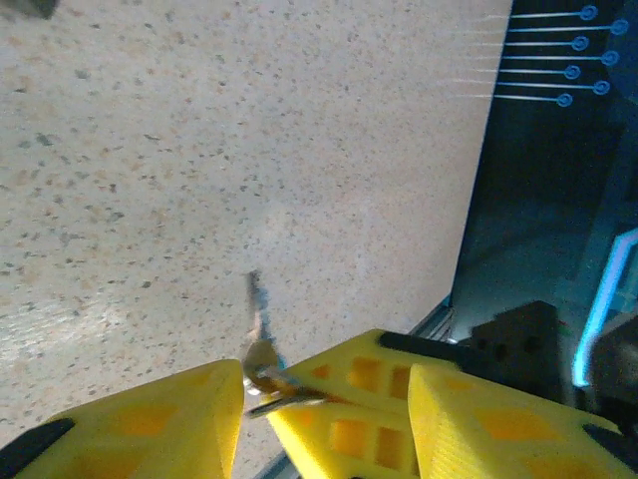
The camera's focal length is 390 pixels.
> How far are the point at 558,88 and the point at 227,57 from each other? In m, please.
0.555m.
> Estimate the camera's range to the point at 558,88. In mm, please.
556mm.
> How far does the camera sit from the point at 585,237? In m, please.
0.567m.
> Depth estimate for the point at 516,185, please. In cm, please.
60.8cm.
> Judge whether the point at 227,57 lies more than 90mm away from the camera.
Yes.
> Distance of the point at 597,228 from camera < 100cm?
Yes.
